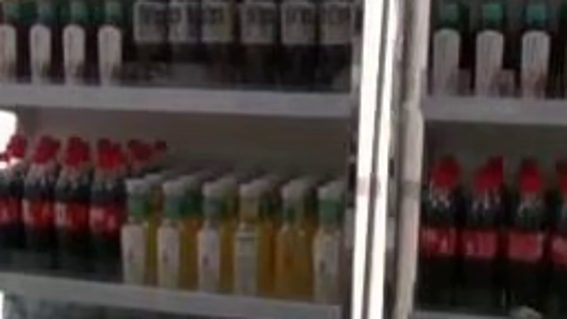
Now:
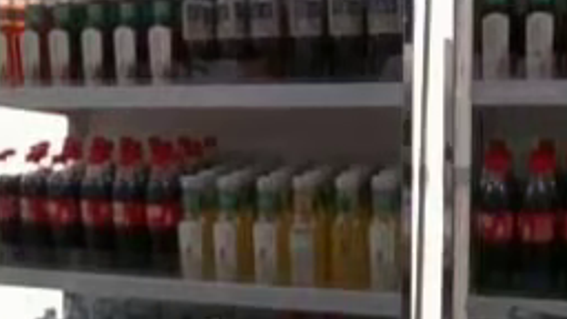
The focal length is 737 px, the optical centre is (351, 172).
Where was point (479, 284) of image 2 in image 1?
[422, 299]
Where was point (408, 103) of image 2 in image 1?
[356, 114]
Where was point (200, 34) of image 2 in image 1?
[151, 36]
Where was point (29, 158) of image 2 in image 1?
out of view
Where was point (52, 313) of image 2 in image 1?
out of view
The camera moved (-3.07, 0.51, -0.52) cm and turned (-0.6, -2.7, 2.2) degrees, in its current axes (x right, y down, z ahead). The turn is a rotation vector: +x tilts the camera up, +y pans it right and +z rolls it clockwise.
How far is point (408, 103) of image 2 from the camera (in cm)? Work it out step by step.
Same point in image 1: (356, 114)
Lens distortion: small
With the camera's turn undone = (356, 114) rotated by (0.6, 2.7, -2.2) degrees = (388, 105)
Parallax in x = 388 - 408 = -20 px
Pixels from centre = 388 - 351 = 37 px
Depth = (focal length * move right - pixels from centre * move ahead) / parallax = (737 * (-3.07) - 37 * (-0.52)) / (-20) = (-2262.59 - (-19.24)) / (-20) = -2243.35 / (-20) = 112.2 cm
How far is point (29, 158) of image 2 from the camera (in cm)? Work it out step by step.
Same point in image 1: out of view, so can't triangulate
Depth ~ 145.2 cm
